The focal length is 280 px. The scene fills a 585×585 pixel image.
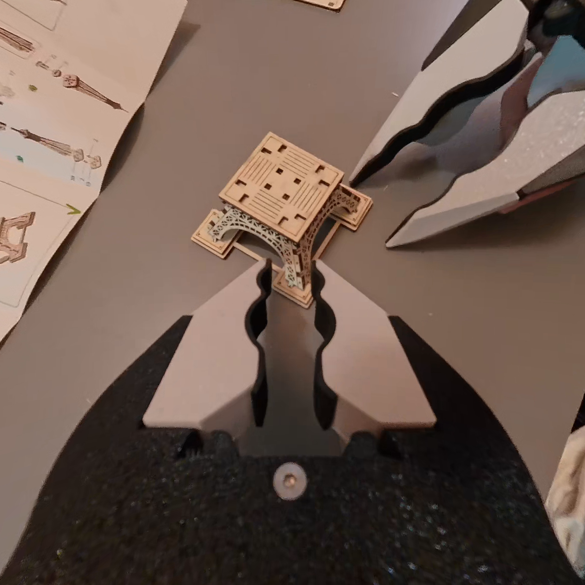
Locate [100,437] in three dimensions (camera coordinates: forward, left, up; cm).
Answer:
(6.0, 4.2, -3.1)

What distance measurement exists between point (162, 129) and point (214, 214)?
0.08m

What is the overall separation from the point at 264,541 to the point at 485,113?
0.27 meters

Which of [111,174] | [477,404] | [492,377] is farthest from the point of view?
[111,174]

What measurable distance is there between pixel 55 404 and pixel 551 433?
0.26 meters

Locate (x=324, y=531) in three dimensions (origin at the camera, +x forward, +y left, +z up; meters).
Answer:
(0.044, -0.005, -0.038)

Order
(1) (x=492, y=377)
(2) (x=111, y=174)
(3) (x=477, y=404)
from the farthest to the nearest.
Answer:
(2) (x=111, y=174) > (1) (x=492, y=377) > (3) (x=477, y=404)

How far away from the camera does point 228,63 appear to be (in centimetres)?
21.5

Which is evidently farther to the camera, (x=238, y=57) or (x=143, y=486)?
(x=238, y=57)

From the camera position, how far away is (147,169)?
18.8 centimetres

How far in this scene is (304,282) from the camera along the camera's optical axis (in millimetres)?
158

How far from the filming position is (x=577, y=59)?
4.73 inches

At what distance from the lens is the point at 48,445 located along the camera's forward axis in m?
0.14

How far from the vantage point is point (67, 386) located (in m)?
0.15

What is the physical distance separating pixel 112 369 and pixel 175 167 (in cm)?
13.3

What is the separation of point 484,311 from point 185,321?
6.42 inches

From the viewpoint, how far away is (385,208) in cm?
18.0

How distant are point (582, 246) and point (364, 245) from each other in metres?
0.14

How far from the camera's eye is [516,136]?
0.12 metres

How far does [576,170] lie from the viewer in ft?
0.37

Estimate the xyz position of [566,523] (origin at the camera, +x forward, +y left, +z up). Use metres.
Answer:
(0.170, -0.167, -0.141)
